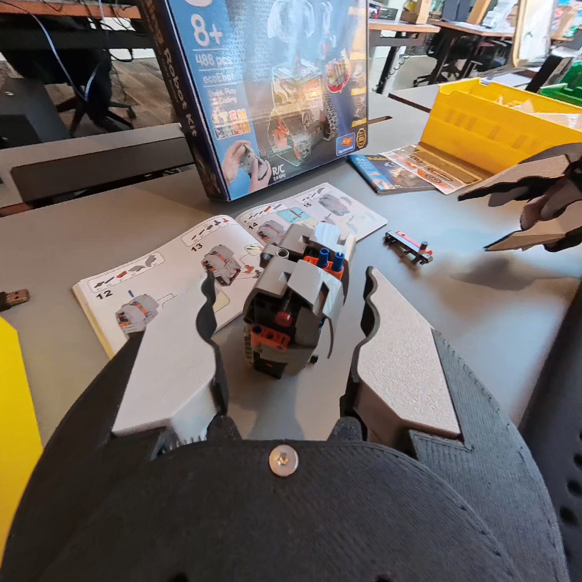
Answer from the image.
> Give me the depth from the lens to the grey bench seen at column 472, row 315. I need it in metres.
0.270 m.
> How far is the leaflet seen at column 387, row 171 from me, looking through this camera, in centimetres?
45.3 cm.
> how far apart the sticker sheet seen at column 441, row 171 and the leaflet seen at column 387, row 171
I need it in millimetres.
120 mm.
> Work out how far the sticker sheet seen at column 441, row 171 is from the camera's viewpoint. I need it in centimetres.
48.0 cm.
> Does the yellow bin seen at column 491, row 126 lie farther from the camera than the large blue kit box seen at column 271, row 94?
Yes.
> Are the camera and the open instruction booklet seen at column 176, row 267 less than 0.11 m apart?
No.
